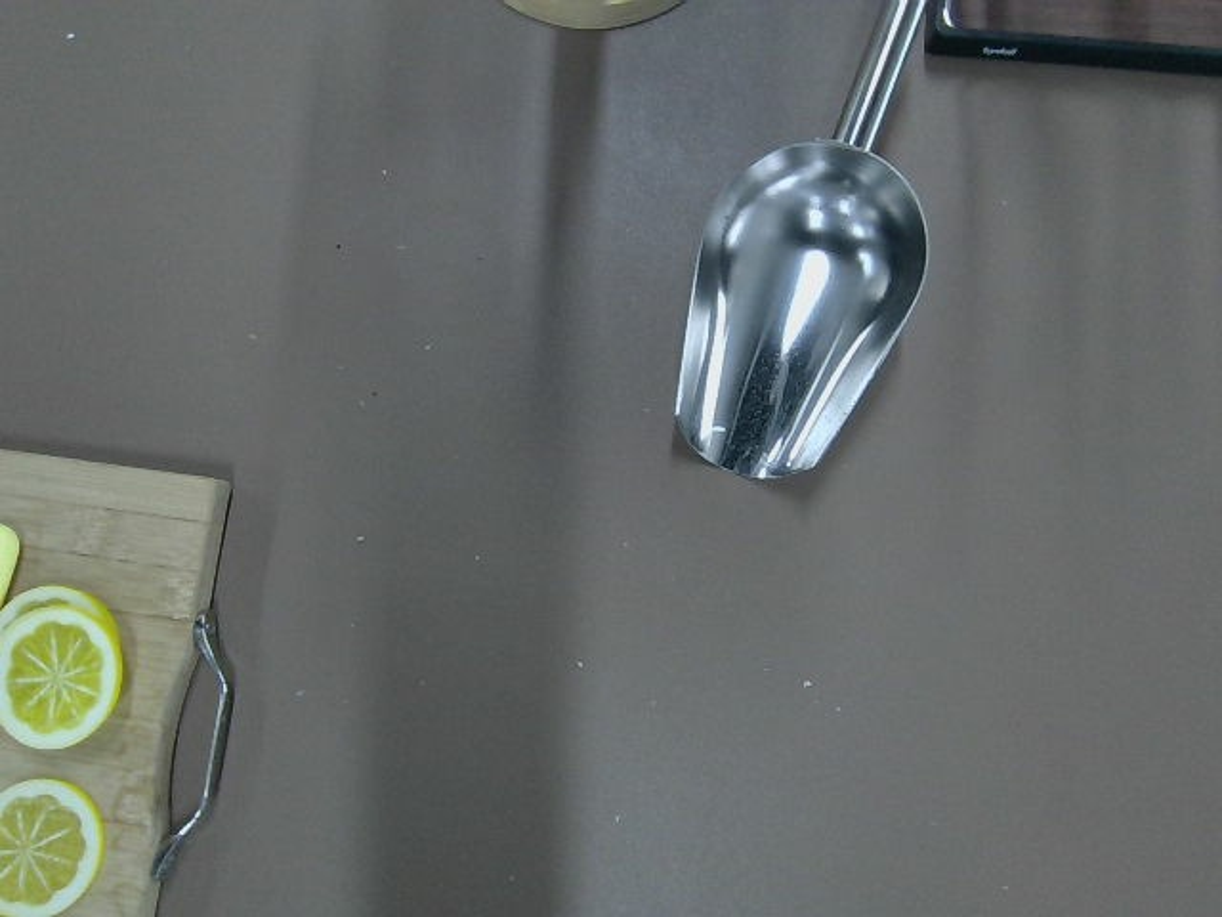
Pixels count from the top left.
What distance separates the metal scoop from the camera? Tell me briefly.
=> Its depth is about 39.4 centimetres.
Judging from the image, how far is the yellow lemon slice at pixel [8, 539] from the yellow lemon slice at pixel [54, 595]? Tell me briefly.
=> Looks like 3.5 centimetres.
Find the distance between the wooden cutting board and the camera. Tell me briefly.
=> Looks like 40.1 centimetres.
